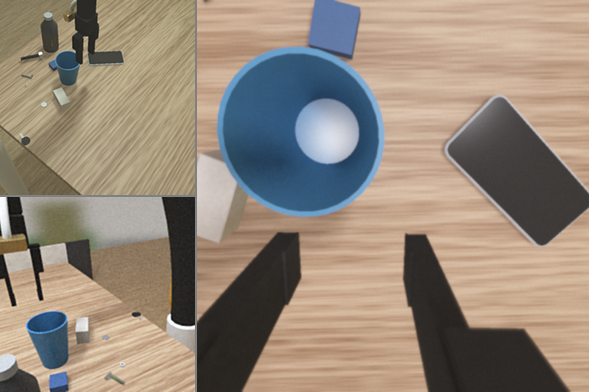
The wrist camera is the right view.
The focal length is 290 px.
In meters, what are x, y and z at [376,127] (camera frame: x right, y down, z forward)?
(-0.010, -0.038, 0.159)

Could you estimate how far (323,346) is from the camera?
0.308 metres

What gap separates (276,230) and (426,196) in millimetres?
149

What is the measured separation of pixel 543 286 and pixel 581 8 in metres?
0.259

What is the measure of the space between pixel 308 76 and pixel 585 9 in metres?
0.238

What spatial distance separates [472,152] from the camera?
26.1cm

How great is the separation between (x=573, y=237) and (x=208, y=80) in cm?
37.3

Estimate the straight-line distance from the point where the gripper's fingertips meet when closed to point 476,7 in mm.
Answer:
229

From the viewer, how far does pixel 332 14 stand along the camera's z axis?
0.214m

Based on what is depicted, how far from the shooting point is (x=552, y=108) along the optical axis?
267mm

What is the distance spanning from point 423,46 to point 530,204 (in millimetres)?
173

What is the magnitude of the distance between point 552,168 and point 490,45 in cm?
12.2

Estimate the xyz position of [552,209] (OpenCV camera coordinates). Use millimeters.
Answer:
(150, 13, 282)

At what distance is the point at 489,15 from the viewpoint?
0.796 feet

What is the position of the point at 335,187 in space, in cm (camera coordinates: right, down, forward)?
(-3.9, -0.5, 18.9)

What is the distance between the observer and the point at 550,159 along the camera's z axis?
0.886 ft

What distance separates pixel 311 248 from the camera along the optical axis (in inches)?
10.96

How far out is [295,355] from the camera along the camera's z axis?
12.11 inches

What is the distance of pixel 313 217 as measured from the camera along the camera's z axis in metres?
0.271

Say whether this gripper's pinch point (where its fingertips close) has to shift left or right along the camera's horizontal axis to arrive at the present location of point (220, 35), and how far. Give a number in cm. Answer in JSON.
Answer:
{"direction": "left", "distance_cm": 12.3}
